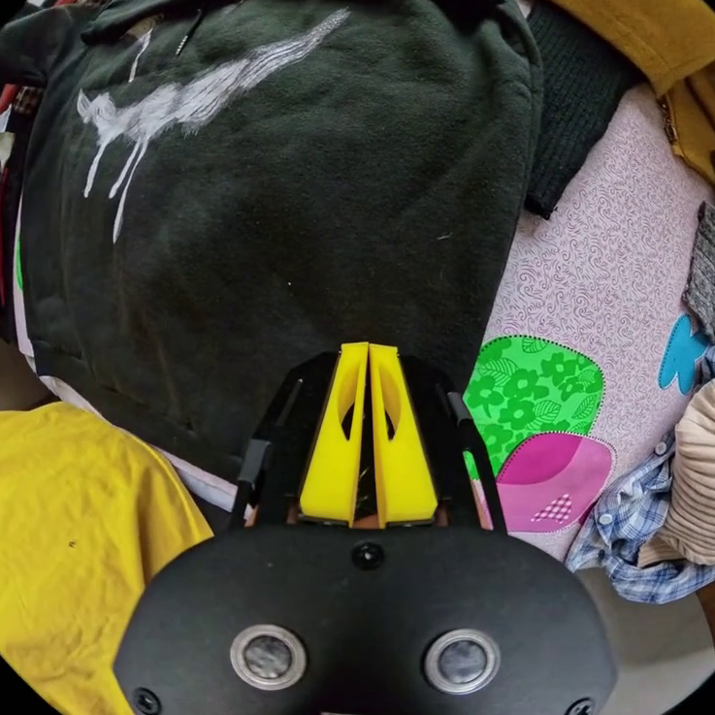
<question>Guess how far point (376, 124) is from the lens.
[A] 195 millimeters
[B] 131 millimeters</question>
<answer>B</answer>
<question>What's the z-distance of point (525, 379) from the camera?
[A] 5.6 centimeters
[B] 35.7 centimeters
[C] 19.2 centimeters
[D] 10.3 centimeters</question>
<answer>C</answer>
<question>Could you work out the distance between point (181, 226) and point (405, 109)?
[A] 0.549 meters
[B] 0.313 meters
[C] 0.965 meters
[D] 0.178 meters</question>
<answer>D</answer>
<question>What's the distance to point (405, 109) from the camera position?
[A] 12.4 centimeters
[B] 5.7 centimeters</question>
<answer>A</answer>
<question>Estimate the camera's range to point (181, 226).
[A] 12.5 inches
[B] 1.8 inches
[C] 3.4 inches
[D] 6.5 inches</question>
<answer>D</answer>
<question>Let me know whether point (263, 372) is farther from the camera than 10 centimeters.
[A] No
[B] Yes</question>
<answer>B</answer>
